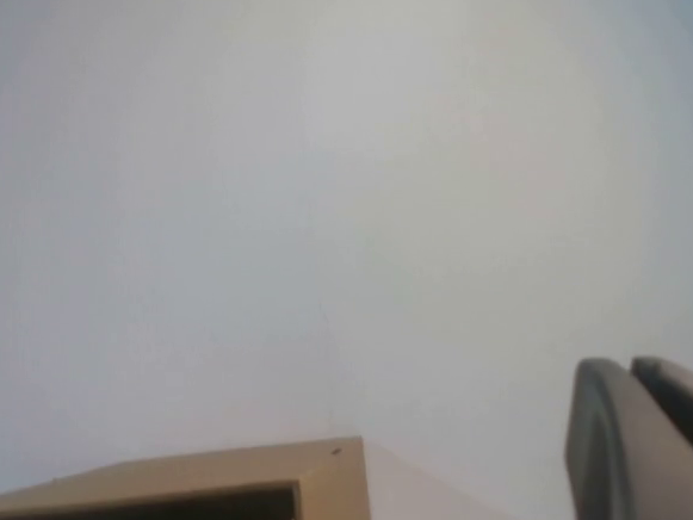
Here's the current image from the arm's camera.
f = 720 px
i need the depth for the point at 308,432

76.1 centimetres

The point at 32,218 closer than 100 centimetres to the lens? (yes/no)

Yes

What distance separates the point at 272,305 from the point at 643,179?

41.9 centimetres

